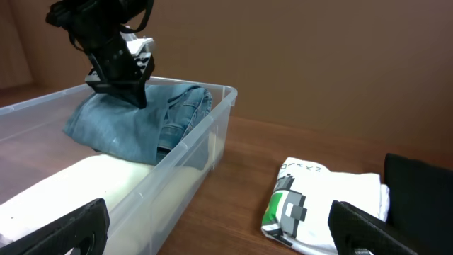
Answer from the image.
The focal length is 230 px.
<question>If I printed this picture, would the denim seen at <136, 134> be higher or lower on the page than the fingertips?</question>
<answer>The denim seen at <136, 134> is higher in the picture.</answer>
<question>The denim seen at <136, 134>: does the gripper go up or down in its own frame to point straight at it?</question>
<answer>It's down.</answer>
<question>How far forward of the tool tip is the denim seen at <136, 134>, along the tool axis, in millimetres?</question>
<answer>Still 250 millimetres.</answer>
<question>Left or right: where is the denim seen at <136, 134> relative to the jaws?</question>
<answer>The answer is left.</answer>
